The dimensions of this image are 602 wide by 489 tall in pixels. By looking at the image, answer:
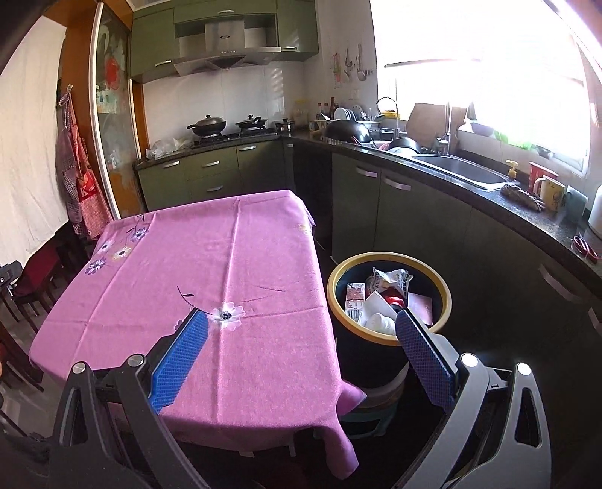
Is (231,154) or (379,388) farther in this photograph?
(231,154)

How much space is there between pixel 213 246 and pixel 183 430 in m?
0.348

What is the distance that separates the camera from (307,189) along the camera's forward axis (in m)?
1.557

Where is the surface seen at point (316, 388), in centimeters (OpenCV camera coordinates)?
(1.8, 14.1, 20.3)

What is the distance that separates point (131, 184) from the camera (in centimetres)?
138.5

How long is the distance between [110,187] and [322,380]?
1.498m

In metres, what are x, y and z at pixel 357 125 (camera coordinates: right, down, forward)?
(0.327, -0.686, 1.134)

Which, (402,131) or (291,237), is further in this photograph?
(402,131)

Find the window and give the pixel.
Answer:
(488, 64)

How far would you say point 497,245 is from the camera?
40.7cm

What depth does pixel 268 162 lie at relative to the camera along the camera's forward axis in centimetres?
185.3

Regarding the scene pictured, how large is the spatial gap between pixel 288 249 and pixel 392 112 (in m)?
1.347

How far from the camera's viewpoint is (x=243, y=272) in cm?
37.2

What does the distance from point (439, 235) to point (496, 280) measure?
8.95 inches

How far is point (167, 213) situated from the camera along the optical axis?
1.907 ft

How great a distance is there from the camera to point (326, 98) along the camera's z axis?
179.9 cm

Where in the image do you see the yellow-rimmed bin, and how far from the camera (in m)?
(389,297), 0.392 m

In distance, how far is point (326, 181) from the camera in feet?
4.108

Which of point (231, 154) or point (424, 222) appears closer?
point (424, 222)
